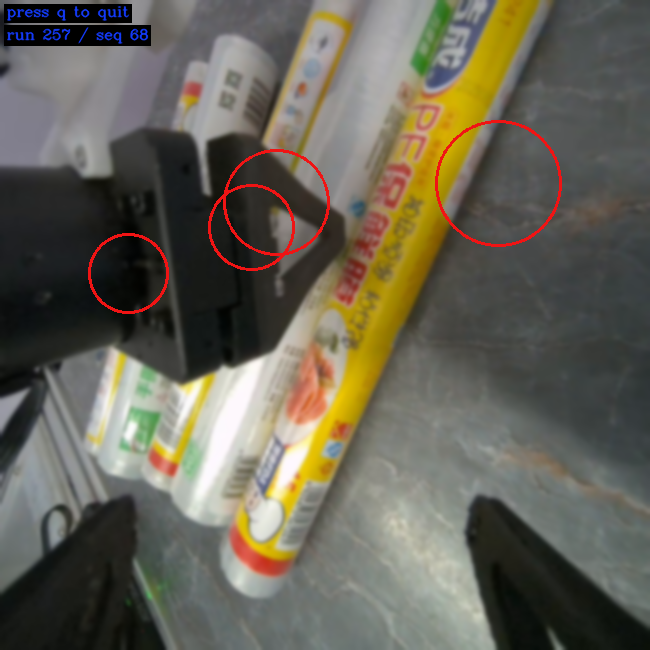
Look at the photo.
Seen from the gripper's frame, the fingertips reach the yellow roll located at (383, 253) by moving 3.7cm right, 3.8cm up and 9.6cm forward.
